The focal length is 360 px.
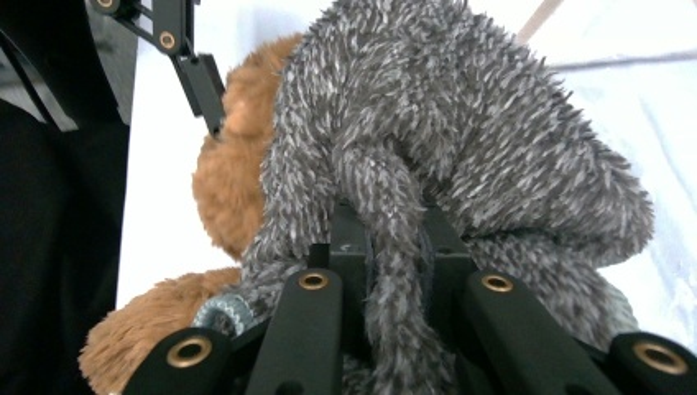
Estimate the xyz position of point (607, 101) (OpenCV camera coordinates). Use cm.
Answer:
(20.2, -7.6, 27.5)

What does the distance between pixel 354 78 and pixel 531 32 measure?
0.690 feet

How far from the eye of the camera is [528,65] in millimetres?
98

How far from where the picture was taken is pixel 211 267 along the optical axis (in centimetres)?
21.1

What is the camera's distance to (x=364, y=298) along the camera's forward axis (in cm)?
7.8

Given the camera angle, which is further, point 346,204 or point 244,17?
point 244,17

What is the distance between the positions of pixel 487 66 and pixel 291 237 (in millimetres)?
71

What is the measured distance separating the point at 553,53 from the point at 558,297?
28.0 cm

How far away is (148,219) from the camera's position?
22.3 cm

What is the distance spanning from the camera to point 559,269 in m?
0.09

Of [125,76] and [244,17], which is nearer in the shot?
[244,17]

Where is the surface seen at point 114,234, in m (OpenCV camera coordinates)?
(-0.196, 0.030, 0.299)

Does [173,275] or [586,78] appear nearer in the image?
[173,275]

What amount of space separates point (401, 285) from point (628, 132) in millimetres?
278

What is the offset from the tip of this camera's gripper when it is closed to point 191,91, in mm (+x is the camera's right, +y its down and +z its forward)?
(-71, -51, 29)

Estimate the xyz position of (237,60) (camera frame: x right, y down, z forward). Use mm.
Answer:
(-86, -108, 278)

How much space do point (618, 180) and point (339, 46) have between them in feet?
0.27

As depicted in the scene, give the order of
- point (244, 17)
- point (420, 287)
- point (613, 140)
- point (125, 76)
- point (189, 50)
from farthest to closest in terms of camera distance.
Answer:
point (125, 76) > point (244, 17) > point (613, 140) > point (189, 50) > point (420, 287)

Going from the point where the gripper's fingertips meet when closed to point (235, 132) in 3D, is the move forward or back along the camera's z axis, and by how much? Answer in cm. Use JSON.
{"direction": "forward", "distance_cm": 3.6}

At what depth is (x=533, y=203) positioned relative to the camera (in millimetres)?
91

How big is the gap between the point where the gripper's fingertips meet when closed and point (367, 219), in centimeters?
2.7

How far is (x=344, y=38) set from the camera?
0.10m

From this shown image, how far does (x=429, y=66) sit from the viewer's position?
9.6 cm

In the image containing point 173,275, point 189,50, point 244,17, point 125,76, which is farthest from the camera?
point 125,76

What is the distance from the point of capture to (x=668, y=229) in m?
0.23

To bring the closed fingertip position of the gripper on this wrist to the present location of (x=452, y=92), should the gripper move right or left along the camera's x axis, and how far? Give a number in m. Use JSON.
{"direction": "right", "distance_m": 0.019}

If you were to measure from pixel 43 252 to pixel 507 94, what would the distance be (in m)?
0.30
